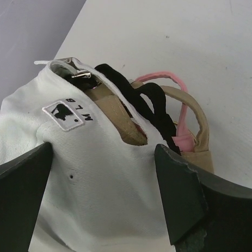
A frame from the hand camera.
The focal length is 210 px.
1. What forward distance along the gripper's pointing direction separates the fingertips from the black cap at pixel (126, 89)?
5 cm.
2. Left or right of the claw is the black cap at pixel (126, 89)?
Right.
